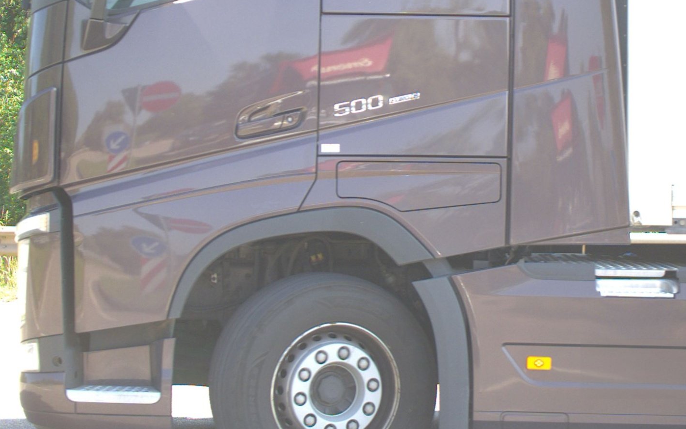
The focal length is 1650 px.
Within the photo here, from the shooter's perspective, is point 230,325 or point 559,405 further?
point 230,325

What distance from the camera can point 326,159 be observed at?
23.3ft

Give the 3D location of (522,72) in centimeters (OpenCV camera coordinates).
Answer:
(78, -61, 710)

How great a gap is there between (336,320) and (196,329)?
663 mm

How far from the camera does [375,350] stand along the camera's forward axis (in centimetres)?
720

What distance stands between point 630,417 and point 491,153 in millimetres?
1266

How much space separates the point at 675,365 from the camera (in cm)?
725

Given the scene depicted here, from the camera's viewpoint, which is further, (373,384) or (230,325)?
(230,325)

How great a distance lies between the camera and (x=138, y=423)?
714 centimetres

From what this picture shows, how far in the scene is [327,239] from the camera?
7016 millimetres

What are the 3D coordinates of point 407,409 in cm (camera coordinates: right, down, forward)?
(28, 84, 717)

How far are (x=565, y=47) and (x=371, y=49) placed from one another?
0.83 m

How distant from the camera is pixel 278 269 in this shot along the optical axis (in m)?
7.76

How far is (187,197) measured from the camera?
23.4 ft

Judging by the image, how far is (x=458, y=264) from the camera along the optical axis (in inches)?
280

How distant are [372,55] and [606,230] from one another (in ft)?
4.13

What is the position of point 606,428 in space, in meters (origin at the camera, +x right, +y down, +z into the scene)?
(1.13, 0.91, 7.07)

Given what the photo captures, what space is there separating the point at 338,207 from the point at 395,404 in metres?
0.90

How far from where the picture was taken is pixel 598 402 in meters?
7.00

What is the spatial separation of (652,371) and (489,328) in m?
0.79
